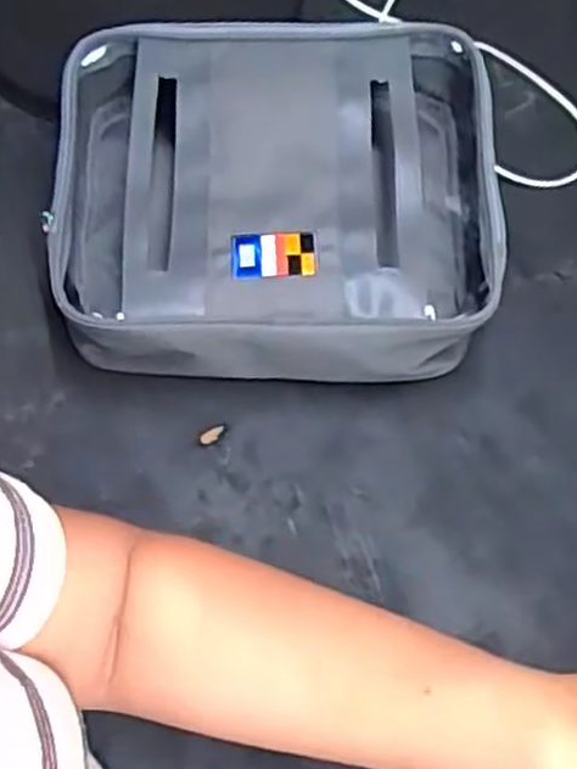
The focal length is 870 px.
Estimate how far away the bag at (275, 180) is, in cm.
56.6
